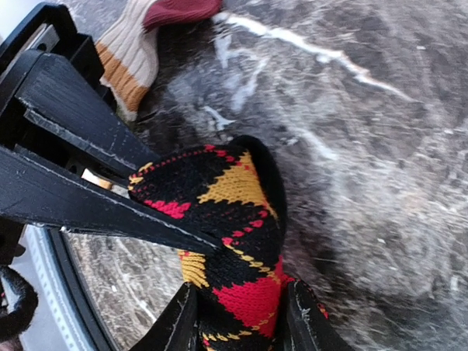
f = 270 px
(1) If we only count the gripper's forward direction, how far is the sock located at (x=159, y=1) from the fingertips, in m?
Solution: around 0.093 m
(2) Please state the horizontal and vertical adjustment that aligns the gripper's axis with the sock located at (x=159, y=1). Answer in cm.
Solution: left 4.7 cm, up 11.6 cm
